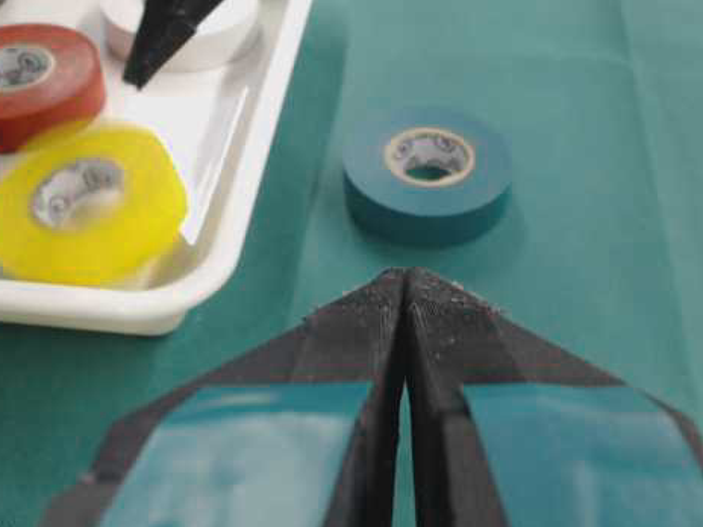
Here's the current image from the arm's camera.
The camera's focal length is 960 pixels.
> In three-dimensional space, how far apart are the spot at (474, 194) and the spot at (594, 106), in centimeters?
10.0 cm
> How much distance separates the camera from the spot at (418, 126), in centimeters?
36.1 cm
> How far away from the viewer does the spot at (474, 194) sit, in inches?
13.0 in
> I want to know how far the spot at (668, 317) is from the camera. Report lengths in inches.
12.3 in
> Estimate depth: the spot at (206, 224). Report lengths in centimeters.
33.3 cm
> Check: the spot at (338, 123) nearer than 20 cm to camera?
no
